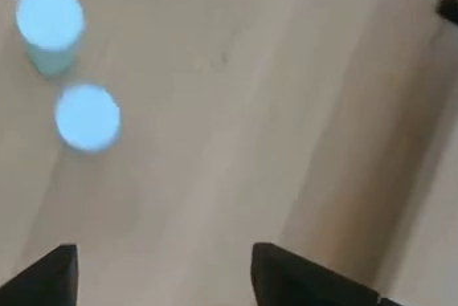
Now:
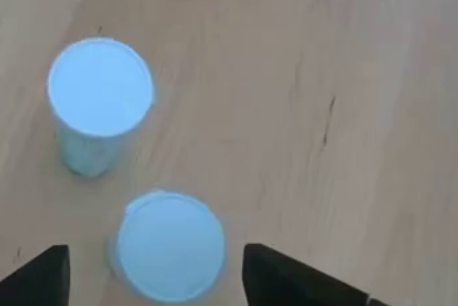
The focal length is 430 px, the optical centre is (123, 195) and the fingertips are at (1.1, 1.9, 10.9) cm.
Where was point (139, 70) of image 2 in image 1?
[74, 9]
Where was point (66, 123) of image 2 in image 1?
[28, 40]
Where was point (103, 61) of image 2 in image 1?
[51, 3]
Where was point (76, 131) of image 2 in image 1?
[35, 46]
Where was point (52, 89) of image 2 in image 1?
[18, 18]
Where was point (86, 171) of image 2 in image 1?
[45, 72]
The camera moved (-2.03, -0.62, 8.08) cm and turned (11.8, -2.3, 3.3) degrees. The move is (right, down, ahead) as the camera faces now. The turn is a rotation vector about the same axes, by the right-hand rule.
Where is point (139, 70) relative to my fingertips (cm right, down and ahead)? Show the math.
Same point in image 1: (74, 9)
Lens distortion: small
Corrected for the turn = (74, 9) rotated by (-11.8, 2.3, -3.3) degrees = (87, 110)
Shift in x = 87 - 139 = -52 px
Pixels from centre = 87 - 123 = -36 px
Depth = (focal length × move right - pixels from centre × move ahead) / shift = (430 × (-2.03) - (-36) × 8.08) / (-52) = (-872.9 - (-290.88)) / (-52) = -582.02 / (-52) = 11.2 cm
Right of the camera = (x - centre x) × depth / focal length = (139 - 123) × 11.2 / 430 = 0.4 cm
Down from the camera = (y - centre y) × depth / focal length = (70 - 195) × 11.2 / 430 = -3.3 cm
From the fingertips = (right, down, depth) - fingertips = (0.4, -3.3, 11.2) - (1.1, 1.9, 10.9) = (-0.7, -5.2, 0.3) cm
Is that point where the fingertips would close? no
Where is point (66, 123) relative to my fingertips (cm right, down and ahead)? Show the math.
Same point in image 1: (28, 40)
Lens distortion: small
Corrected for the turn = (28, 40) rotated by (-11.8, 2.3, -3.3) degrees = (44, 140)
Shift in x = 44 - 66 = -22 px
Pixels from centre = 44 - 123 = -79 px
Depth = (focal length × move right - pixels from centre × move ahead) / shift = (430 × (-2.03) - (-79) × 8.08) / (-22) = (-872.9 - (-638.32)) / (-22) = -234.58 / (-22) = 10.7 cm
Right of the camera = (x - centre x) × depth / focal length = (66 - 123) × 10.7 / 430 = -1.4 cm
Down from the camera = (y - centre y) × depth / focal length = (123 - 195) × 10.7 / 430 = -1.8 cm
From the fingertips = (right, down, depth) - fingertips = (-1.4, -1.8, 10.7) - (1.1, 1.9, 10.9) = (-2.5, -3.7, -0.2) cm
Is that point where the fingertips would close? no
